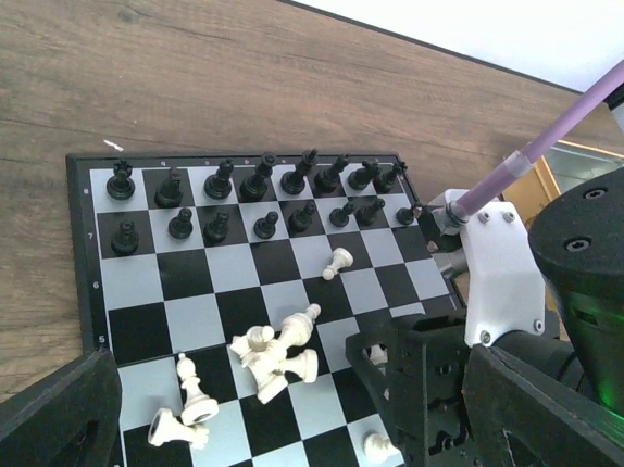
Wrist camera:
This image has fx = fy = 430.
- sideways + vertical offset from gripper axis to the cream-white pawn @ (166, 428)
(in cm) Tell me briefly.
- You'd move 6.3 cm left and 11.3 cm down.
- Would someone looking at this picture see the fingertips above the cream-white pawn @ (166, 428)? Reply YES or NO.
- YES.
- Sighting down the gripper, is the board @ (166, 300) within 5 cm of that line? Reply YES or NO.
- NO
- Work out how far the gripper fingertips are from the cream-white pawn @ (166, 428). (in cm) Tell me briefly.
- I'd put it at 15.0 cm.
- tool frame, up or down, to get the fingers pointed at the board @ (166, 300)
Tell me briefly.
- Move down.
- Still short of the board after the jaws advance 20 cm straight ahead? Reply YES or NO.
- NO
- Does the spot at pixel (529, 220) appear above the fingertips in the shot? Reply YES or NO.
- YES.
